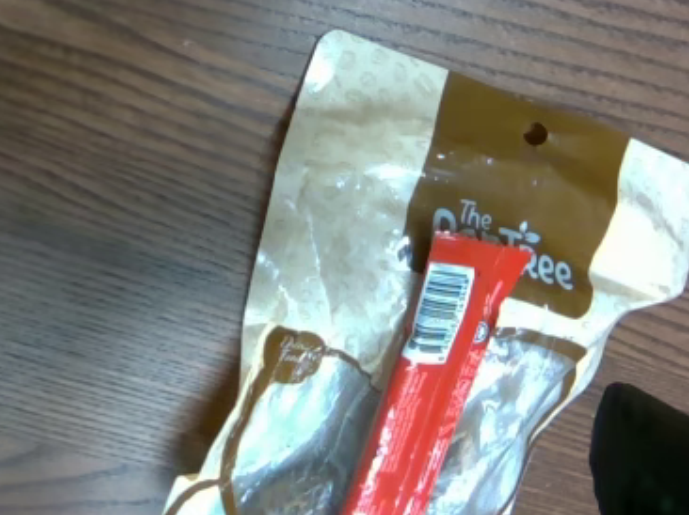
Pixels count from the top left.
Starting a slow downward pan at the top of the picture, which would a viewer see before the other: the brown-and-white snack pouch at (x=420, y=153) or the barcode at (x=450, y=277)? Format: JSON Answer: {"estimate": "the brown-and-white snack pouch"}
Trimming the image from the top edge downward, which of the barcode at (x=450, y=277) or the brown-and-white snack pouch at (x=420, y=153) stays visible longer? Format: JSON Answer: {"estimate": "the barcode"}
